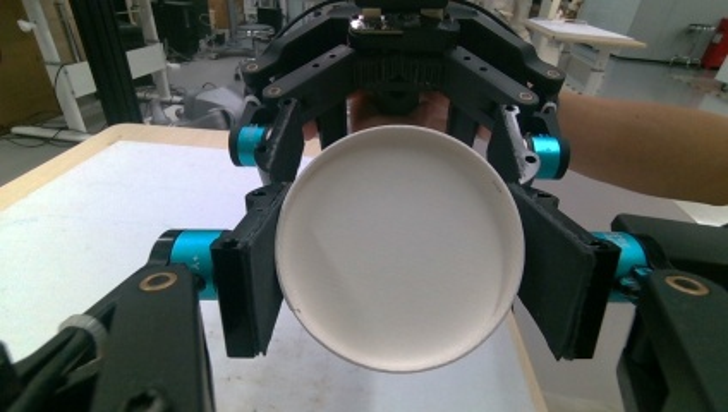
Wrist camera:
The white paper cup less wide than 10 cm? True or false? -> true
